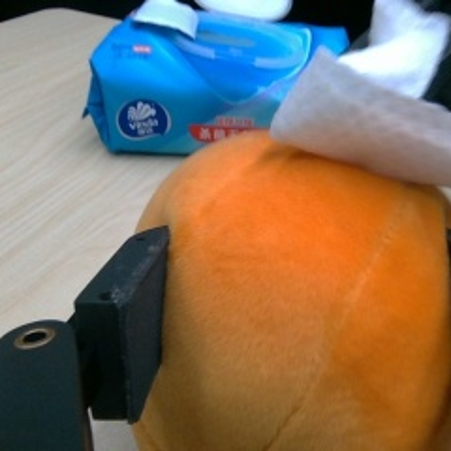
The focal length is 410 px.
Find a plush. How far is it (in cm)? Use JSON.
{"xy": [311, 342], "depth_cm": 7.4}
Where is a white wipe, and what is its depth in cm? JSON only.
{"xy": [354, 117], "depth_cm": 8.9}
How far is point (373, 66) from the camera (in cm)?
9.2
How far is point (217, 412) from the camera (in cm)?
7.5
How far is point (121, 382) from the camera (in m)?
0.069
